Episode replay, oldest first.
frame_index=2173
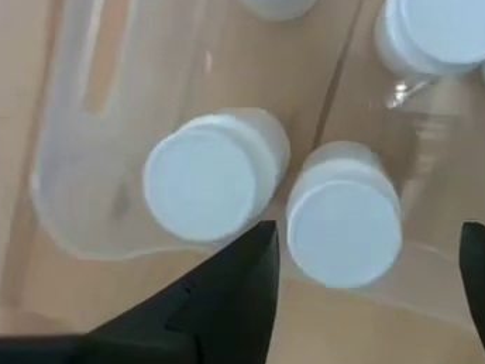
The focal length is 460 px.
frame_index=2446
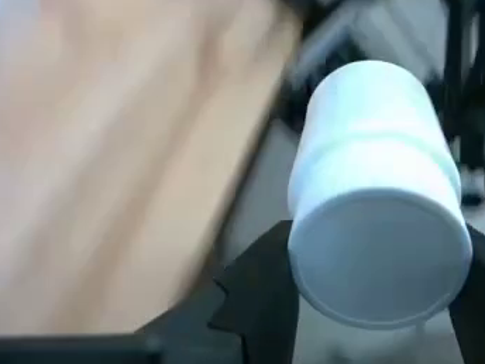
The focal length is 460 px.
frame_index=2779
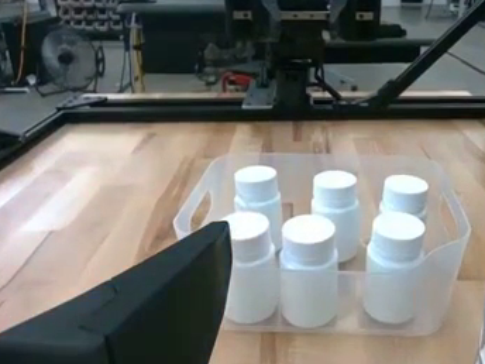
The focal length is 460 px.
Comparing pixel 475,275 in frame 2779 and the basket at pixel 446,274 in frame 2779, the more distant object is pixel 475,275 in frame 2779.
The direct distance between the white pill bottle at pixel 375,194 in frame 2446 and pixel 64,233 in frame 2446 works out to 39.7cm.
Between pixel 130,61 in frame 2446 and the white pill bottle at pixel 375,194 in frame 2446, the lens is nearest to the white pill bottle at pixel 375,194 in frame 2446.
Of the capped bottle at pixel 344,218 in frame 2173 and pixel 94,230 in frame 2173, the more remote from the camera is pixel 94,230 in frame 2173.
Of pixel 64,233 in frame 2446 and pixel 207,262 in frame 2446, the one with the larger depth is pixel 207,262 in frame 2446.
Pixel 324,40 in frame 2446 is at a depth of 82.9cm.
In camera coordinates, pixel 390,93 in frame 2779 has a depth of 83.5cm.
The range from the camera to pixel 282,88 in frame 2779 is 79.7cm.
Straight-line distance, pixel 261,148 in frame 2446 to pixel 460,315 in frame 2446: 55.9cm.
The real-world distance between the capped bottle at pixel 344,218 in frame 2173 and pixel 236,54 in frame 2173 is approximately 12.0cm.
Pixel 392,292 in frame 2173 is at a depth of 22.9cm.
